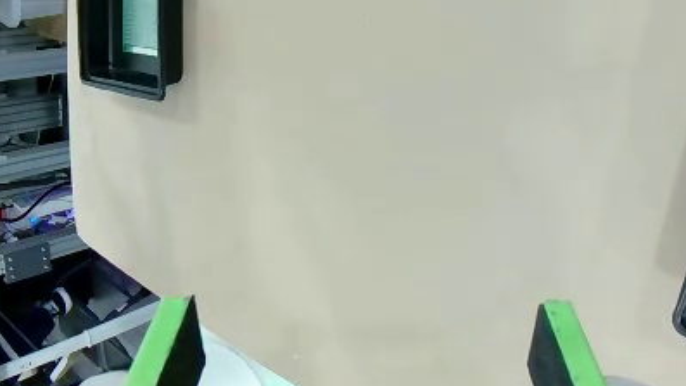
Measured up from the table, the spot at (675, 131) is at 0.0 inches.
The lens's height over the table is 12.0 inches.
